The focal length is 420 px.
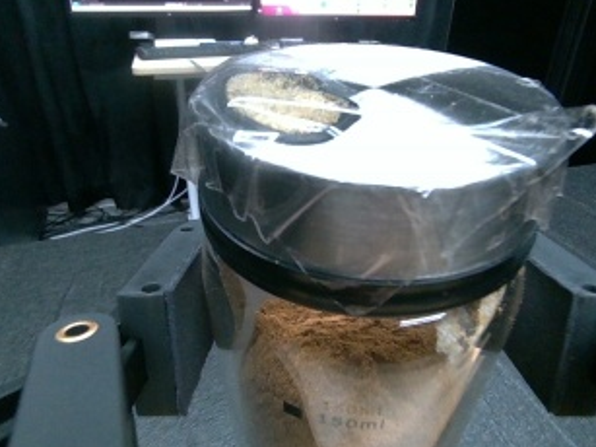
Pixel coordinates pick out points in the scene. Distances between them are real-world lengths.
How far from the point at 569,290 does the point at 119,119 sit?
2.229 meters

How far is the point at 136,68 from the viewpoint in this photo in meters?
1.496

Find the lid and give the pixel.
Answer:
(371,135)

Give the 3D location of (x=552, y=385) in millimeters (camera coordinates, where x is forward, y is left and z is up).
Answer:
(76, -47, -30)

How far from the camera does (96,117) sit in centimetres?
202.1

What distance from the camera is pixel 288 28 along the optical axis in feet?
6.631

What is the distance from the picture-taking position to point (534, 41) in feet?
3.515

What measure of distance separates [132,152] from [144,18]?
624 mm

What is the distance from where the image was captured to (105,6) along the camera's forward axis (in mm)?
1765

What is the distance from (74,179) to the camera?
2.138m

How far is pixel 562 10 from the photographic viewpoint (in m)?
1.003

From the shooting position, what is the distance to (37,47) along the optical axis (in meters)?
1.864

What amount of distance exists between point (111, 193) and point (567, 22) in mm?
2066

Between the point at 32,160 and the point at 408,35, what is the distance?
193.3cm

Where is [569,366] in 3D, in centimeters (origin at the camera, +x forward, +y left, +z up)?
(7.3, -4.8, -2.5)
